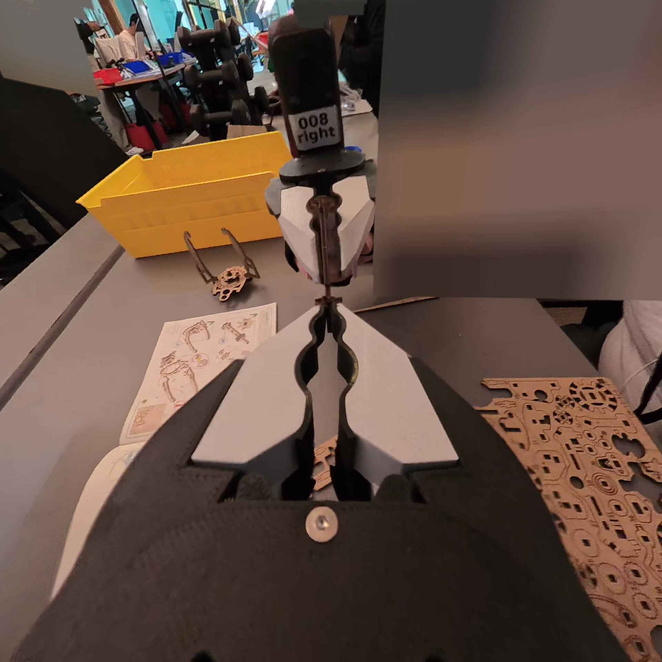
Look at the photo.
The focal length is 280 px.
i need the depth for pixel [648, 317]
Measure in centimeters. 25
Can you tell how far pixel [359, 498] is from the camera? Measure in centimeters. 20
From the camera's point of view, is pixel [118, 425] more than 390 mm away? Nope.
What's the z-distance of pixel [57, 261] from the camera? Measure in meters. 0.50
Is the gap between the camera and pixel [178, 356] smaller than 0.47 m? Yep.
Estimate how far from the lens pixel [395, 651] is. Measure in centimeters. 4
